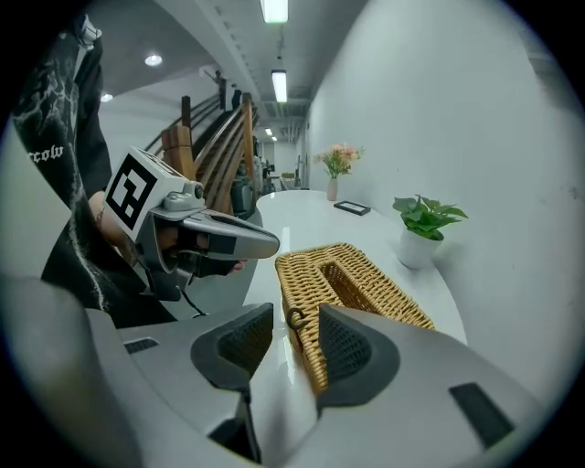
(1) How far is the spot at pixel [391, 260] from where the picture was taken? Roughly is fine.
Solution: From where the picture was taken, the spot at pixel [391, 260] is about 33 cm away.
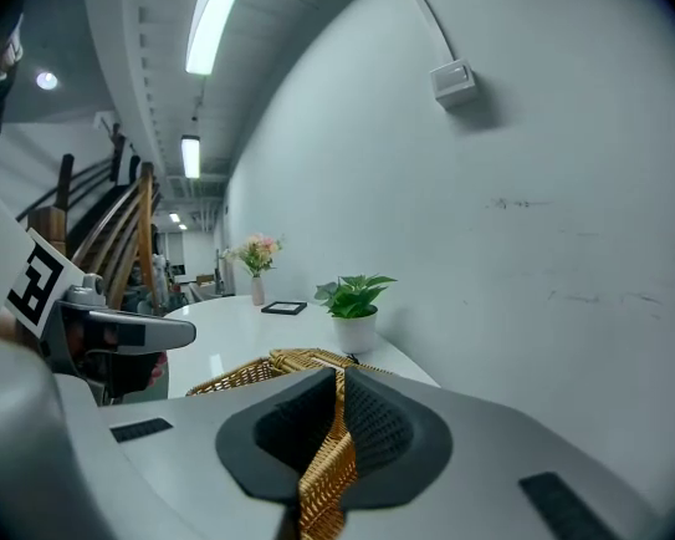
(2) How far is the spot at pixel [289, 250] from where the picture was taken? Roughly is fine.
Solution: From where the picture was taken, the spot at pixel [289, 250] is about 99 cm away.
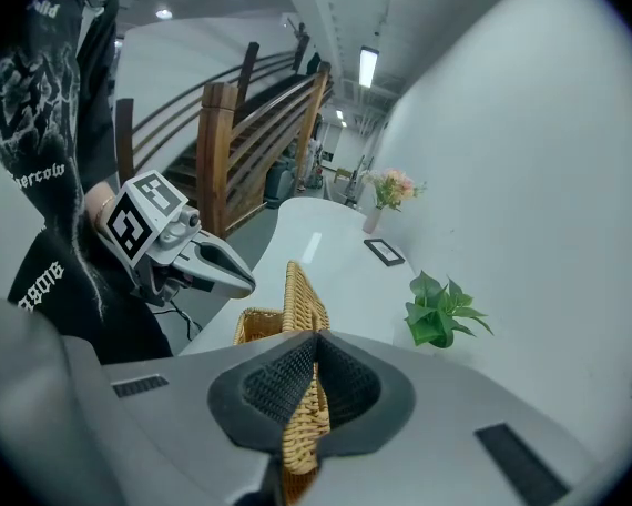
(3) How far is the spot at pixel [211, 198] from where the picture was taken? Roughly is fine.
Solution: From where the picture was taken, the spot at pixel [211, 198] is about 107 cm away.
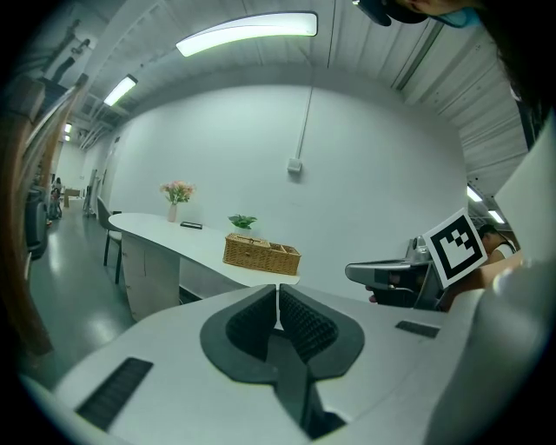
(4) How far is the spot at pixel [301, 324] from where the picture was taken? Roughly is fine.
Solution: From where the picture was taken, the spot at pixel [301, 324] is about 7 cm away.
